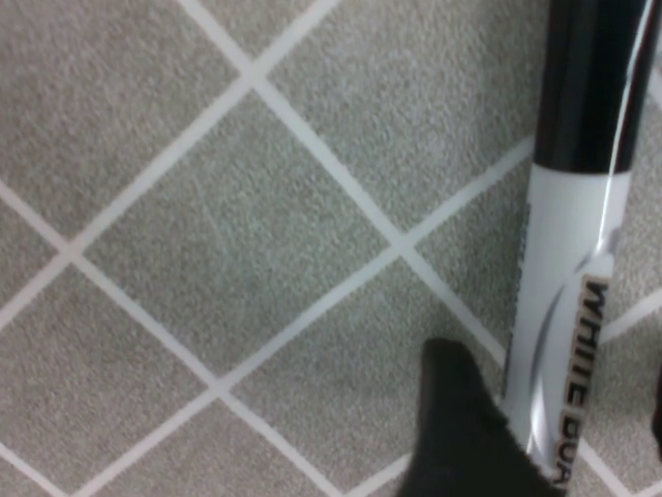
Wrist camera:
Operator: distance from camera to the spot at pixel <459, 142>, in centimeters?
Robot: ~10.6 cm.
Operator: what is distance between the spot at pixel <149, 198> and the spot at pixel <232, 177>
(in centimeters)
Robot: ~1.6 cm.
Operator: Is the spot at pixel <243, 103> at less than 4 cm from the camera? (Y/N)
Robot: N.
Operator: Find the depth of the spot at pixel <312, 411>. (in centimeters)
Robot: ~12.9 cm.
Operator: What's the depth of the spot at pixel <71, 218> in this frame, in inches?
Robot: ~4.5 in.
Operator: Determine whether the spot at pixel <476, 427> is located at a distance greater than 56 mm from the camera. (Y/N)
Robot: Y.
